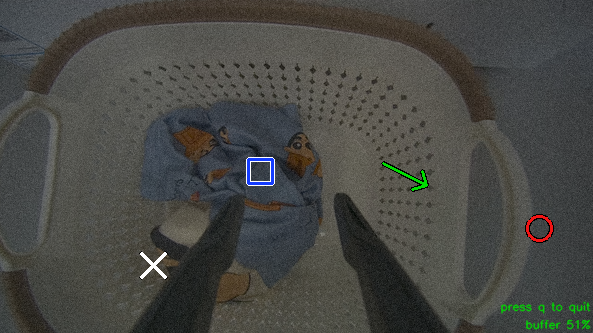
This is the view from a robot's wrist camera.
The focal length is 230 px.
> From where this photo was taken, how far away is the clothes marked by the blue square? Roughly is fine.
~180 millimeters.
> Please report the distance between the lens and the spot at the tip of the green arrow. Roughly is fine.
~162 millimeters.
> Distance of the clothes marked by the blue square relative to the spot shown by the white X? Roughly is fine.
~143 millimeters.
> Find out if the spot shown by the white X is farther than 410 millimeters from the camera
No.
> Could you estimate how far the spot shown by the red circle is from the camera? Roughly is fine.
~239 millimeters.
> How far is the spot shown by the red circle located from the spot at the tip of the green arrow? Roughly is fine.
~202 millimeters.
